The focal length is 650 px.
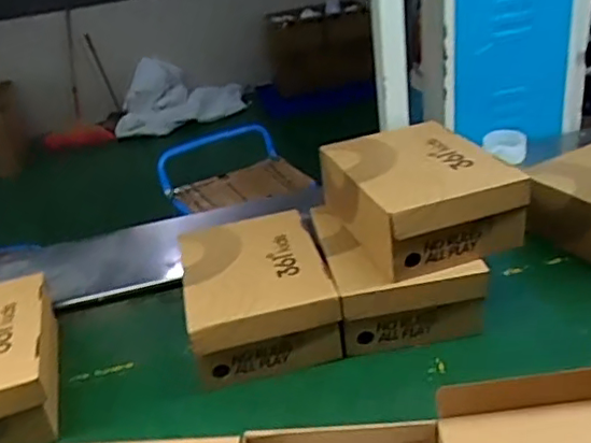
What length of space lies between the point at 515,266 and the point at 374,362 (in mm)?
320

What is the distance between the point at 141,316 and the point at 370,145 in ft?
1.58

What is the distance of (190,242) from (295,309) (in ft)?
0.88

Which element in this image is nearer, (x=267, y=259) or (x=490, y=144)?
(x=267, y=259)

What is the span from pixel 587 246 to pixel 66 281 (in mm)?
914

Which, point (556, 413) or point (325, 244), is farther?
point (325, 244)

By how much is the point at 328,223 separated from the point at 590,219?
0.43m

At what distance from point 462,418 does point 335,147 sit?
53.7 cm

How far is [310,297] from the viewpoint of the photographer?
2.963ft

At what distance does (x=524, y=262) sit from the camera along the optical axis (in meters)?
1.09

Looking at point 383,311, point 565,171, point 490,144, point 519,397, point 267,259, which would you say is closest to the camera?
point 519,397

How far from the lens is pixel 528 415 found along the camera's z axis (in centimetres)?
67.4

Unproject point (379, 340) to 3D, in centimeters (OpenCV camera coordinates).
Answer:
(12.2, 17.3, 94.2)

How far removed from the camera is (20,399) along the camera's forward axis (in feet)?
2.69

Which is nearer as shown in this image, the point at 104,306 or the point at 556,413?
the point at 556,413

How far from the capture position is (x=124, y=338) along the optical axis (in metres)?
1.05

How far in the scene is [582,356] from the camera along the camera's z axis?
915mm

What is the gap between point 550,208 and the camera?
109.2 cm

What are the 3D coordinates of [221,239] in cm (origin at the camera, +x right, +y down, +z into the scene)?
(-12.8, 3.0, 110.5)

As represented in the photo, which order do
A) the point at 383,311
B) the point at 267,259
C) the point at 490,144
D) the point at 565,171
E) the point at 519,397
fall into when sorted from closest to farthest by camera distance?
1. the point at 519,397
2. the point at 383,311
3. the point at 267,259
4. the point at 565,171
5. the point at 490,144

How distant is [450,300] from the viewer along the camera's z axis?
0.94m

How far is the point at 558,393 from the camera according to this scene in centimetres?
65.4

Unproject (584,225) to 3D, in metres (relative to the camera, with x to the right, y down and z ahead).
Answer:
(0.478, 0.006, 1.080)
